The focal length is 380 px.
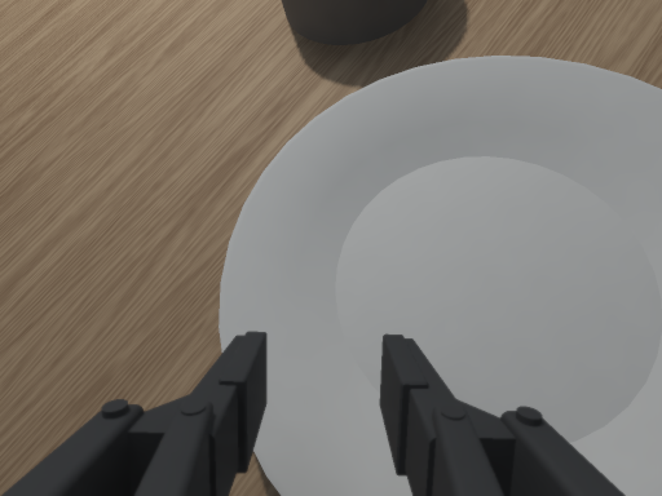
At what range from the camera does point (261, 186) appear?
0.20 metres

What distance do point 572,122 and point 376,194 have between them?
0.10 metres

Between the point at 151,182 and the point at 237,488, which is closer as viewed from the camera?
the point at 237,488

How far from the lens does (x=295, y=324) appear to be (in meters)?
0.18

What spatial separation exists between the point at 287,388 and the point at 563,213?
152 mm

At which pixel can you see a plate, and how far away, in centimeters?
(459, 261), 18.4 centimeters

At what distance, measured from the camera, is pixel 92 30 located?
0.33m

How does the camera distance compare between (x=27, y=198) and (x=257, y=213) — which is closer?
(x=257, y=213)

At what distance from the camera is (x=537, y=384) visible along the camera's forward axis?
15.8cm

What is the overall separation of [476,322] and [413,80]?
0.13 meters

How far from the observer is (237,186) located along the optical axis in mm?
232

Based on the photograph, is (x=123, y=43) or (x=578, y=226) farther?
(x=123, y=43)

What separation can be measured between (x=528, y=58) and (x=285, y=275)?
0.17 m

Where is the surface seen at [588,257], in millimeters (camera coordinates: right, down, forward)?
(117, 4, 174)

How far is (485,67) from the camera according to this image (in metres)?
0.21

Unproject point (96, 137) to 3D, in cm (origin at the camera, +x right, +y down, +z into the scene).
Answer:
(-16.6, -7.8, 27.2)

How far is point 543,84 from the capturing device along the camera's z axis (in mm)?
199

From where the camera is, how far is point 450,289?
18.0 cm
